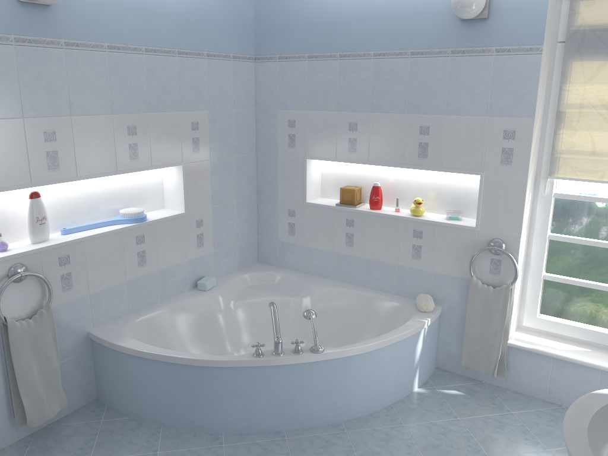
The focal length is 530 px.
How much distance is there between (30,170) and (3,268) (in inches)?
19.8

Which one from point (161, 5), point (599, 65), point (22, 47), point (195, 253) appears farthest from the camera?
point (195, 253)

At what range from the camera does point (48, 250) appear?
9.08 ft

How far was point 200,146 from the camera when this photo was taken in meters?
3.56

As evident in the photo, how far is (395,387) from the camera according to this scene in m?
3.13

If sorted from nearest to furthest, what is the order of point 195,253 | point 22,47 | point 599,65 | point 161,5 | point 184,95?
point 22,47 < point 599,65 < point 161,5 < point 184,95 < point 195,253

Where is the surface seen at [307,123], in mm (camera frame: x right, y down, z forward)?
(23, -744, 3738)

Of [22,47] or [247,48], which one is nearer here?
[22,47]

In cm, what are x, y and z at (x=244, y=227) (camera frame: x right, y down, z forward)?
(-46, 0, 407)

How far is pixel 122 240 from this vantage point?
315cm

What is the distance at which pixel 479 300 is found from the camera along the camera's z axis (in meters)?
3.22

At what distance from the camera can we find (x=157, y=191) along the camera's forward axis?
356 centimetres

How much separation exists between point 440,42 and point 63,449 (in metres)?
3.06

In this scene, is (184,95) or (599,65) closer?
(599,65)

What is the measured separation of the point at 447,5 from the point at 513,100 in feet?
2.20

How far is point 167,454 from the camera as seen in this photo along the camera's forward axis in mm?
2694

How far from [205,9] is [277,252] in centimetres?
181

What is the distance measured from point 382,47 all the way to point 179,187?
62.7 inches

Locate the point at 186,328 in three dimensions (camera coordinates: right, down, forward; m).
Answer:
(-0.77, 0.66, 3.48)

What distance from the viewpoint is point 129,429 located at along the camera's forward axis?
2.89 m

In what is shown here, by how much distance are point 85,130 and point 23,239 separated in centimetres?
68

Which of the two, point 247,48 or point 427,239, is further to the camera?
point 247,48

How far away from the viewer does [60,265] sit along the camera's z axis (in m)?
2.84
